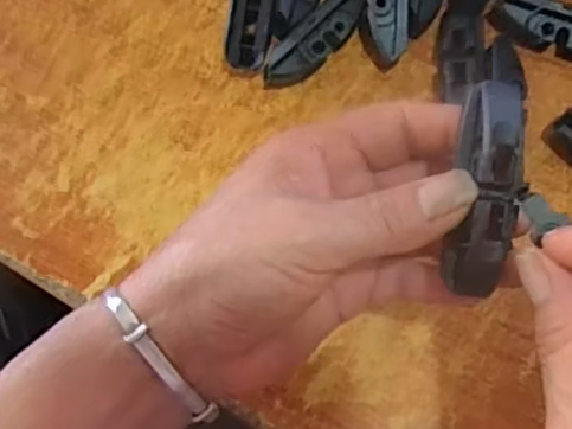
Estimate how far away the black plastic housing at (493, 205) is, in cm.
24.9
